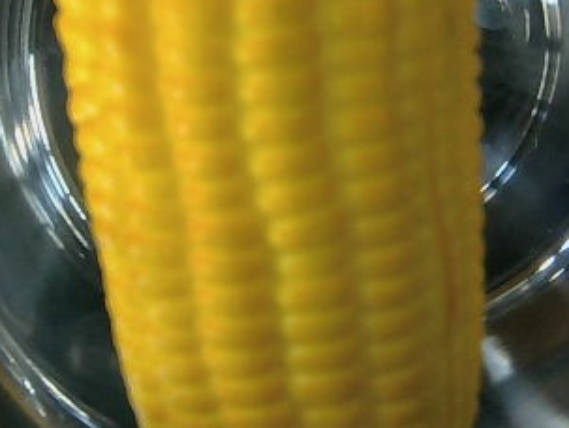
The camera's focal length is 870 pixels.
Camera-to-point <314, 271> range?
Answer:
3.7 inches
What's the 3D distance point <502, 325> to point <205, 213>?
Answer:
8.1 inches
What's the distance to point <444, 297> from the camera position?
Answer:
4.2 inches
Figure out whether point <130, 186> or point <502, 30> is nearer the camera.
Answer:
point <130, 186>
